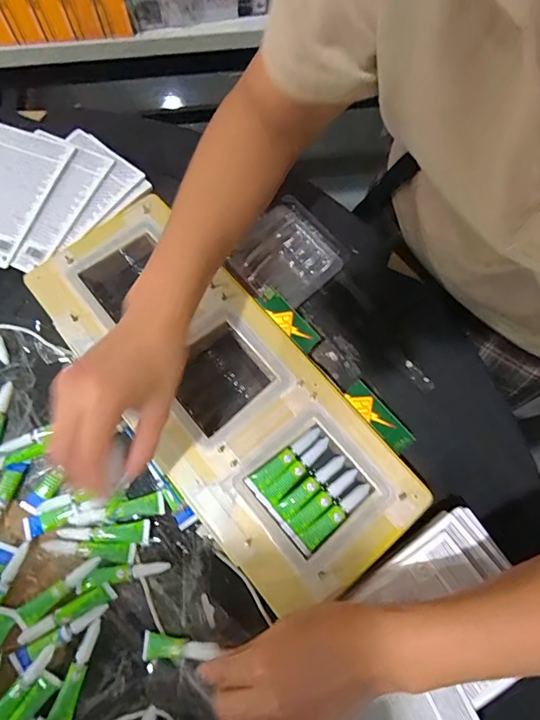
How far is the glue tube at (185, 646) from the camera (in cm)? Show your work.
Edges: (143, 646), (220, 652)
Physical size ≈ 6.4 cm
Size in the image = √((220 − 143)² + (652 − 646)²) = 77 px
Focal length ≈ 430 px
Distance from the camera = focal length × physical size ÷ size in the image = 430 × 6.4 ÷ 77 = 35.7 cm
